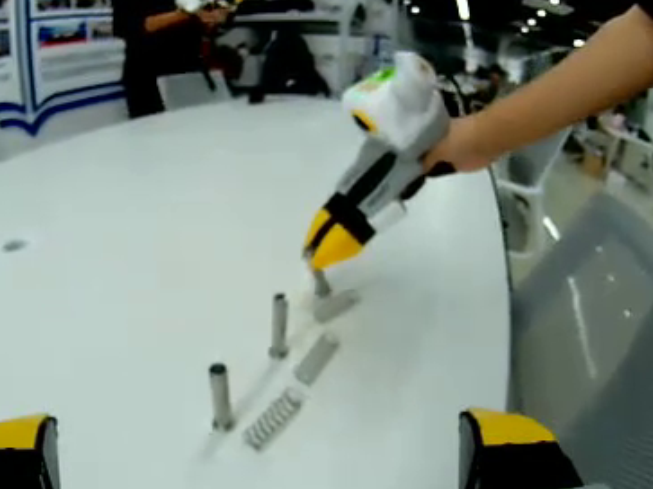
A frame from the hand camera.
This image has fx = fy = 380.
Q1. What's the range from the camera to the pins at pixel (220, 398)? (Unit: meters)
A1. 0.216 m or so.

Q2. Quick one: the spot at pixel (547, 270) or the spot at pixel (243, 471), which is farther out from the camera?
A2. The spot at pixel (547, 270), I'd say.

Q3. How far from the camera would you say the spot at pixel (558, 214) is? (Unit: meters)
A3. 2.447 m.

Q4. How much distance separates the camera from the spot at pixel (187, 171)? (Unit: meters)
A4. Close to 0.688 m.

